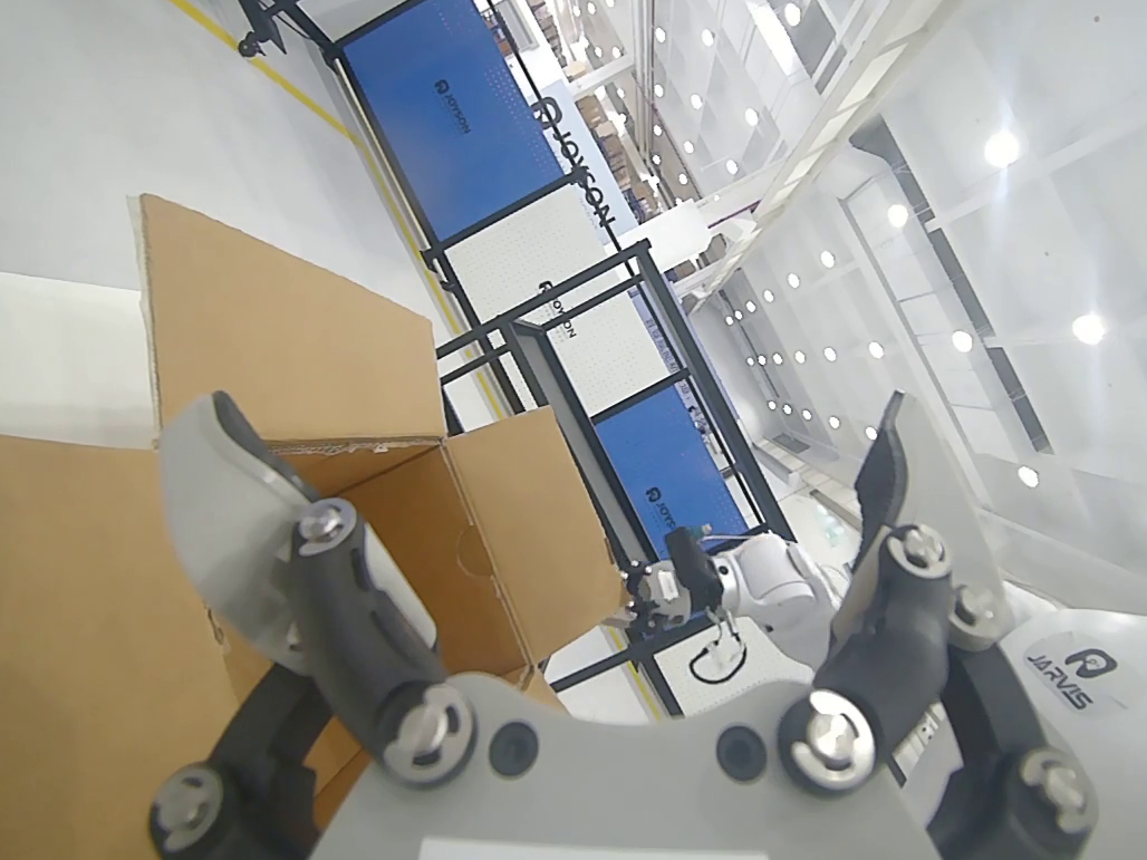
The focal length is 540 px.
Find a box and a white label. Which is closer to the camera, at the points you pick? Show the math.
Box: pixel (93, 673), depth ≈ 14.7 cm
White label: pixel (1094, 682), depth ≈ 37.5 cm
Compare the depths: 14.7 < 37.5
Closer: box
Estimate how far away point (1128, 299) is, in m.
4.429
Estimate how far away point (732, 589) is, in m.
0.648
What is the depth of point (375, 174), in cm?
314.0
